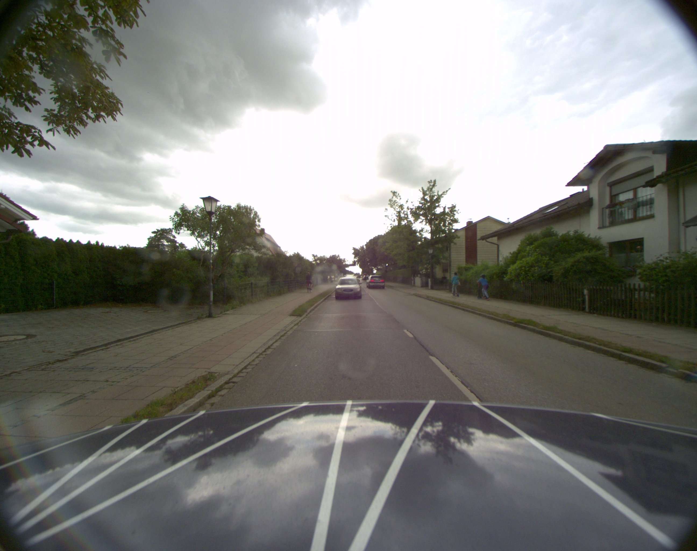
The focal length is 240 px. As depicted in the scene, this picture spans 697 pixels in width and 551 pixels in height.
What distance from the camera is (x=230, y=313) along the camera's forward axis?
10.0 m

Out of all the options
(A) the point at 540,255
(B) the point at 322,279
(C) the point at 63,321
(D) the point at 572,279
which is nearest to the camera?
(C) the point at 63,321

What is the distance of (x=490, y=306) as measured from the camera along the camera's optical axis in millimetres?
11550

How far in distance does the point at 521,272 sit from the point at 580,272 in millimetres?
2661

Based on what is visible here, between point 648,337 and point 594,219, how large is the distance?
9.20 m

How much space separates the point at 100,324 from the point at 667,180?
19.6 m

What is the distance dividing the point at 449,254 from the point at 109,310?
32.1 metres

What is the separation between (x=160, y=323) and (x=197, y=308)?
3.10 metres

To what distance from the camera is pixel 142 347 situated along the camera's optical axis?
5.59m

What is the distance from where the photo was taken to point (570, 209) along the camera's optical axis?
12785 millimetres

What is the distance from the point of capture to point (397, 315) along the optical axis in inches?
391

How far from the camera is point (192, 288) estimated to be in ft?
36.7

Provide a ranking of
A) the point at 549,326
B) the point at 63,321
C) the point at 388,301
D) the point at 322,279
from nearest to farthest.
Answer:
the point at 549,326 < the point at 63,321 < the point at 388,301 < the point at 322,279

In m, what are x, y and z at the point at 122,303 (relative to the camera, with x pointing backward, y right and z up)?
(-11.81, -10.96, -1.20)

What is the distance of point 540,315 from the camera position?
8603 mm

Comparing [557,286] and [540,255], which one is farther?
[540,255]

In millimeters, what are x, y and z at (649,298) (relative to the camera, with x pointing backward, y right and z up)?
(-6402, 7827, -538)

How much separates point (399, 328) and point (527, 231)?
1545cm

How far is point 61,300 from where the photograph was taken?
958 cm

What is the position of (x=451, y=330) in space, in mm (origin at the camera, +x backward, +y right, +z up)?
(-7185, 2978, -1531)

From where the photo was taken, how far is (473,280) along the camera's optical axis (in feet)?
51.7

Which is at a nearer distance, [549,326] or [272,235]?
[549,326]
